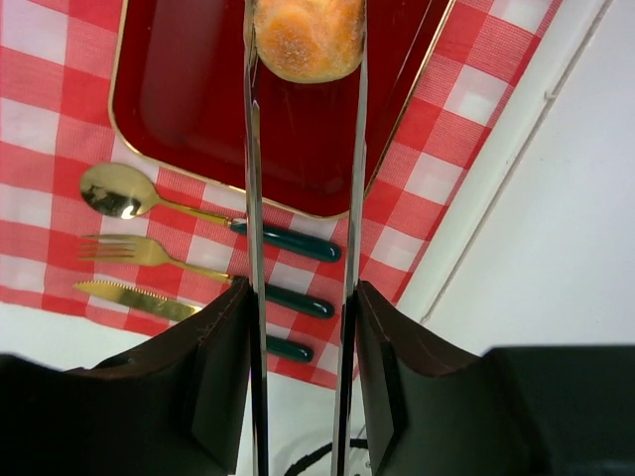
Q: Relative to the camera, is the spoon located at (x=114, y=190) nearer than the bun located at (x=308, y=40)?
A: No.
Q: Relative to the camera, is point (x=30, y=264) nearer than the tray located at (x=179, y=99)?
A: No.
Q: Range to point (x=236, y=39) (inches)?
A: 9.1 in or so.
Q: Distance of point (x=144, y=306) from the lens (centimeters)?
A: 30.9 cm, roughly.
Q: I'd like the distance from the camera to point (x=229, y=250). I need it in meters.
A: Roughly 0.292 m from the viewpoint.
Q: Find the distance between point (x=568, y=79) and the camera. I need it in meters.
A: Around 0.250 m.
